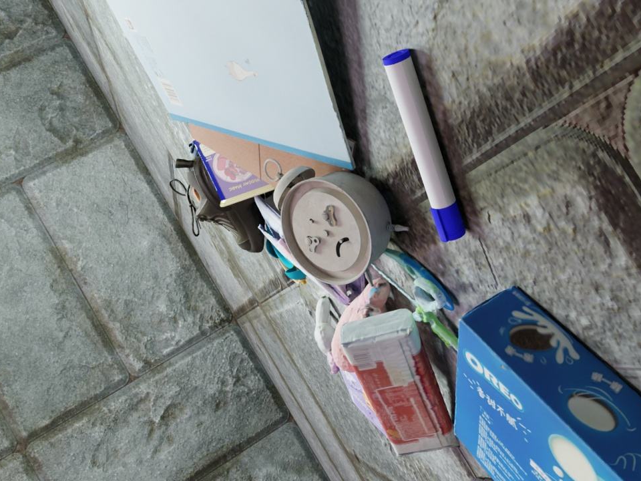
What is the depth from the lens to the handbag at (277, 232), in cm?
76.9
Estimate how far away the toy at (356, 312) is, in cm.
68.8
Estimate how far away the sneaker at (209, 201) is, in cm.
93.2
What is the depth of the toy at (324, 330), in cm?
96.2
